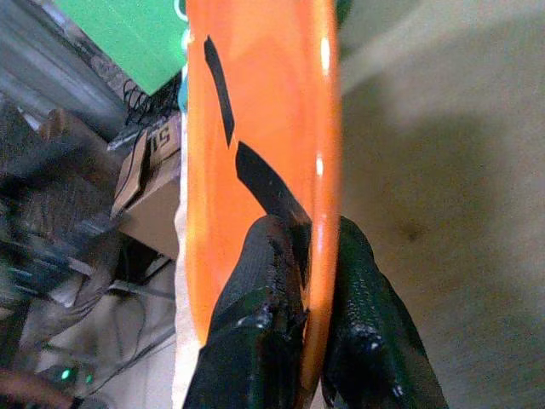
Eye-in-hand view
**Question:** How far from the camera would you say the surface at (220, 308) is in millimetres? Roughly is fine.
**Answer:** 65

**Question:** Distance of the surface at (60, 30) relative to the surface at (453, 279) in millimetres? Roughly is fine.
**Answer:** 1302

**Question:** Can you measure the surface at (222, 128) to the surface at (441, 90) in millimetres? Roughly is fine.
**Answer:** 134

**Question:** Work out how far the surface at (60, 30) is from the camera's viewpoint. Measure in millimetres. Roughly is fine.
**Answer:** 1066

